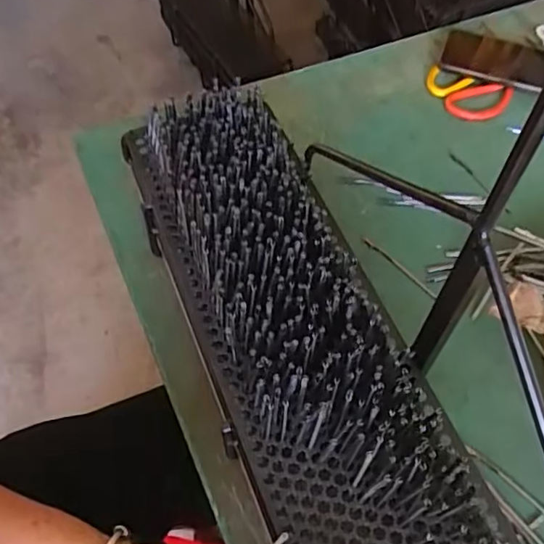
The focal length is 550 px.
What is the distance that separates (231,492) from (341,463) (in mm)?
119

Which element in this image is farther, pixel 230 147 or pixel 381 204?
pixel 381 204

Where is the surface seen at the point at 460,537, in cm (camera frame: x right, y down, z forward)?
(12.1, 16.9, 33.6)

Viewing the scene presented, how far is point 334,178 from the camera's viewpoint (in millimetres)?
627

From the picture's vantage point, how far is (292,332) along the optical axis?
0.372m

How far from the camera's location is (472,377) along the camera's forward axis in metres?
0.499

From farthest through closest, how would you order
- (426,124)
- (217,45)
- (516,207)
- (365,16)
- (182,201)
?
(217,45) → (365,16) → (426,124) → (516,207) → (182,201)

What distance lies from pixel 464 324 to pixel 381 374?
8.03 inches

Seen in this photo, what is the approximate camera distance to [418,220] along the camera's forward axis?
0.579 meters

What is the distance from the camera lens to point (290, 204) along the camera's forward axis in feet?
1.436

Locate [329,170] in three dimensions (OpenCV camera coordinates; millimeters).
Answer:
(66, -112, 623)

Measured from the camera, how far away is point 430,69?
715 millimetres

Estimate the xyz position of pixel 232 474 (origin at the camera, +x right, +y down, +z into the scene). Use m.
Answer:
(-0.031, 0.166, 0.445)

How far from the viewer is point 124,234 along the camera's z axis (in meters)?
0.595

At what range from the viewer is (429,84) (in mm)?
715

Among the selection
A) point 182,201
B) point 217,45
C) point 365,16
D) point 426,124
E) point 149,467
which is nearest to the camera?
point 182,201

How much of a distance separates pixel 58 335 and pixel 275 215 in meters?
0.934

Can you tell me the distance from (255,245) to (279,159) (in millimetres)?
95

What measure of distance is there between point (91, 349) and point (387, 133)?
2.664ft

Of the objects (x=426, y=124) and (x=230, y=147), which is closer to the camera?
(x=230, y=147)

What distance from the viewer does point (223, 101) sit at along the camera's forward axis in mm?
507

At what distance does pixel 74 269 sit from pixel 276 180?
0.973m

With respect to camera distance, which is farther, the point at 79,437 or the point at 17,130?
the point at 17,130
